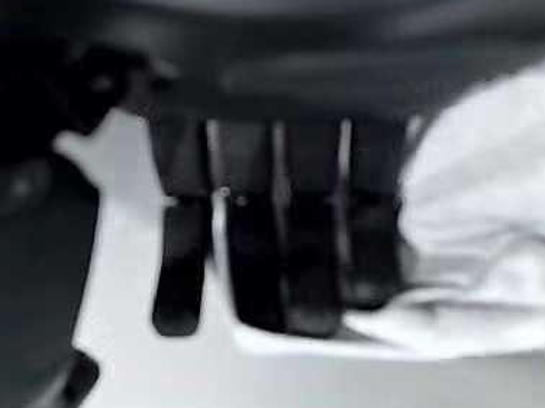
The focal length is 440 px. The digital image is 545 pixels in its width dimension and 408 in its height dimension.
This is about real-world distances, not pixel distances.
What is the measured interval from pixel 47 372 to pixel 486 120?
6.11 inches

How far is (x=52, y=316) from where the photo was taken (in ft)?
0.247

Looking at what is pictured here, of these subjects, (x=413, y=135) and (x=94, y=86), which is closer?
(x=94, y=86)

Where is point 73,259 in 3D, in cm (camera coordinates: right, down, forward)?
(-3.3, 0.9, 7.5)

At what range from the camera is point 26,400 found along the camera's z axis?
0.080 m

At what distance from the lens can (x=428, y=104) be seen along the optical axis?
0.077m

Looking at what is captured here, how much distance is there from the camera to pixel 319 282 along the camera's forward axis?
0.107 metres

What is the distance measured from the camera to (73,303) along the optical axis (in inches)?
3.09

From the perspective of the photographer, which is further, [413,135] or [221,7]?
[413,135]

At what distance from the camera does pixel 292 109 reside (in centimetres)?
8.0

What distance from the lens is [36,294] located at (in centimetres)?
7.1

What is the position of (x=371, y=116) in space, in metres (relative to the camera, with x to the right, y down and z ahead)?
(0.020, -0.017, 0.086)

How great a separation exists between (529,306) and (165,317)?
0.425 ft

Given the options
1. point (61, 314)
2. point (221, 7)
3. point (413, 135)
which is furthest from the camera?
point (413, 135)

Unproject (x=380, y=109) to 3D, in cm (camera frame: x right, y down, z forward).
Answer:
(2.0, -1.8, 8.0)

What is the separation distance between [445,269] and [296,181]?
0.264ft

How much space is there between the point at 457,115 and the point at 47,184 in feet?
0.467

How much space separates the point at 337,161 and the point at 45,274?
0.217ft

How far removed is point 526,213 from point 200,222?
11.8 centimetres

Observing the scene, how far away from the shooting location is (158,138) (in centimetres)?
10.9

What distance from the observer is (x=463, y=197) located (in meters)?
0.156

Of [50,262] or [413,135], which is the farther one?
[413,135]

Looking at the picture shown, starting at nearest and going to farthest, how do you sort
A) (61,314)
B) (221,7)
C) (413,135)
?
(221,7)
(61,314)
(413,135)
